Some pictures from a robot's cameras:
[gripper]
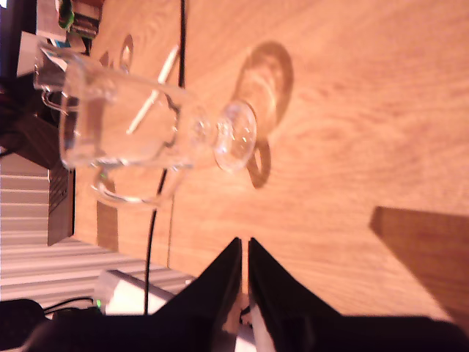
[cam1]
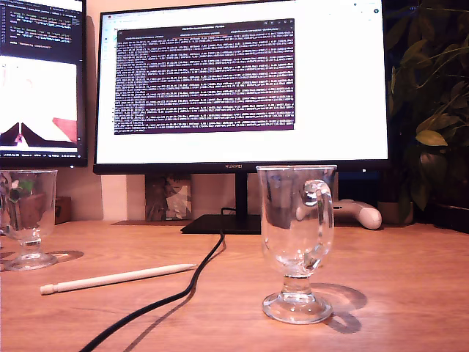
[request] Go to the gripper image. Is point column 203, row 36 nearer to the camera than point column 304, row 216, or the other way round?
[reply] point column 304, row 216
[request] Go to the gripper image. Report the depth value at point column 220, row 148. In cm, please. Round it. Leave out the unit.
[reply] 27
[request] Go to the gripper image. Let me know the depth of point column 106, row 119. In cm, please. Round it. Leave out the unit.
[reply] 17
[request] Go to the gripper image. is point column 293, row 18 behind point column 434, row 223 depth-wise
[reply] yes
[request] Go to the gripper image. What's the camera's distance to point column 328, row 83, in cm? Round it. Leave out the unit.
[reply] 18
